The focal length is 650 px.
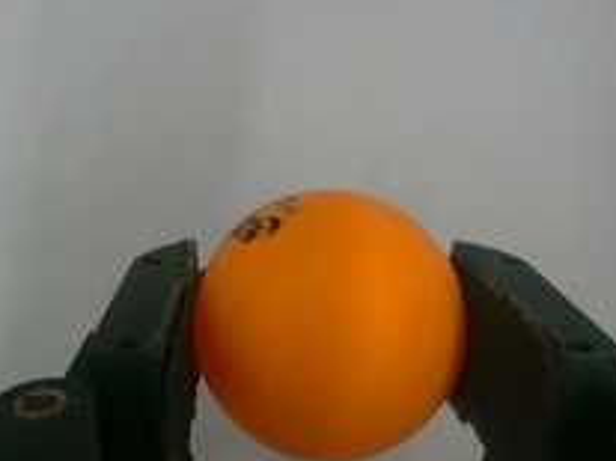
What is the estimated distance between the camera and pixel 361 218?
81 mm

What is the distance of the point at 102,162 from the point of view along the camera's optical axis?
180 millimetres

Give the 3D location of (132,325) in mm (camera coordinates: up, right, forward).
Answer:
(-11, -20, 72)

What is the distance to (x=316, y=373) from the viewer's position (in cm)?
7.3

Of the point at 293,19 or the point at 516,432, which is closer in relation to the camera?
the point at 516,432

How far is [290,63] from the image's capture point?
0.596 feet

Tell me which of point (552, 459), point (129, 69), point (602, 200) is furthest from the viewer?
point (129, 69)

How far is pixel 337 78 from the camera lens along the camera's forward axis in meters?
0.179

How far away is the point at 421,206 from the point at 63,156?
10.0cm

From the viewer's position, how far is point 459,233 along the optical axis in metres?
0.166

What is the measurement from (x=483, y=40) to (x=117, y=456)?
0.150m

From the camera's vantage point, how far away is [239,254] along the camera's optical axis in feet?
0.262

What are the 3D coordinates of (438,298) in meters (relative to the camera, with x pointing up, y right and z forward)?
(-0.008, 0.016, 0.080)

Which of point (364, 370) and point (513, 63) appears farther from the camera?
point (513, 63)

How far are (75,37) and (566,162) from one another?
0.465 ft

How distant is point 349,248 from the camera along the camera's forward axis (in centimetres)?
7.7

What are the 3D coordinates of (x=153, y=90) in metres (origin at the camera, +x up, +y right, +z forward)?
(0.040, -0.044, 0.183)

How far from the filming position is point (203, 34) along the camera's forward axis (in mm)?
186

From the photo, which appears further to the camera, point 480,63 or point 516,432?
point 480,63

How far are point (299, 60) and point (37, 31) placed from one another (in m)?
0.081

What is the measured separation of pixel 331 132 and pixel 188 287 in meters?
0.097

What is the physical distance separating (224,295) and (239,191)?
0.098 m

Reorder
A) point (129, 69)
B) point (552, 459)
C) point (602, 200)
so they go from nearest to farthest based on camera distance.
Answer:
point (552, 459)
point (602, 200)
point (129, 69)
